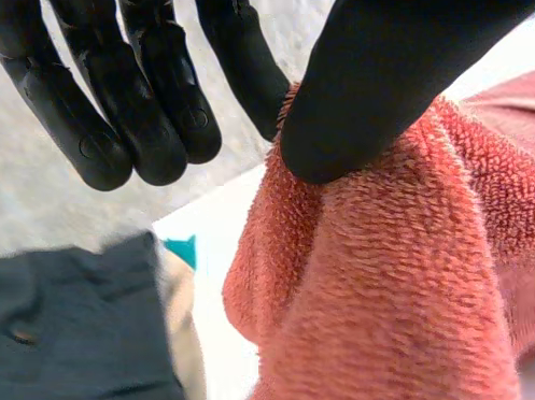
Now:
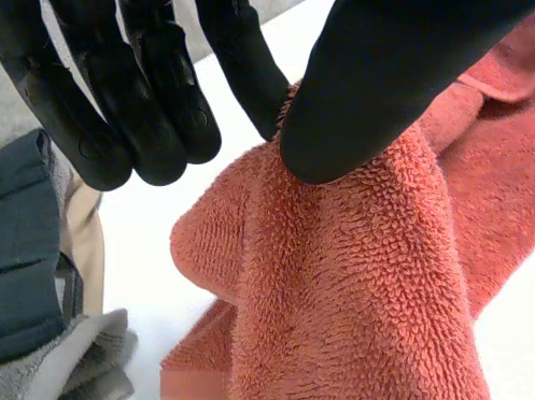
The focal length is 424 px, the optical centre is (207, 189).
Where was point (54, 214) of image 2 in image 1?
[159, 323]
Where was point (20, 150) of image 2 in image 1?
[128, 252]
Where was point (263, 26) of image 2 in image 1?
hidden
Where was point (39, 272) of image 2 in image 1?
out of view
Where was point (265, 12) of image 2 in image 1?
hidden
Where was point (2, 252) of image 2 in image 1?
[115, 364]
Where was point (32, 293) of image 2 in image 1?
out of view
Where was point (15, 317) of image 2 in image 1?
out of view
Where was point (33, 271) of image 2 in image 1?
[156, 398]
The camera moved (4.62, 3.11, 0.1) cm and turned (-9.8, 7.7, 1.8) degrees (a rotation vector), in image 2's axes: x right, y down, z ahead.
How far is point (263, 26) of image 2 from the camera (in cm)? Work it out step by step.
Same point in image 1: hidden, so can't triangulate
Depth by eye ≈ 79.6 cm
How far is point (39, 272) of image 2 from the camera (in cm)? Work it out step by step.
Same point in image 1: out of view, so can't triangulate
Depth by eye ≈ 26.0 cm
